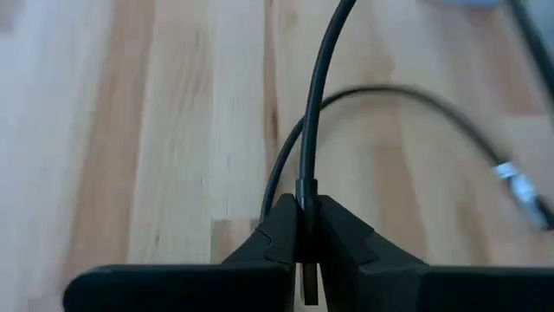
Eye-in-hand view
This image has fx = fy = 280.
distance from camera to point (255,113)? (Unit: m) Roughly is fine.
About 0.19 meters.
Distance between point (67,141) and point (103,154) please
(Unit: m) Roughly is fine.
My estimate is 0.02 meters.
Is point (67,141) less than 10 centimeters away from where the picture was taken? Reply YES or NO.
NO
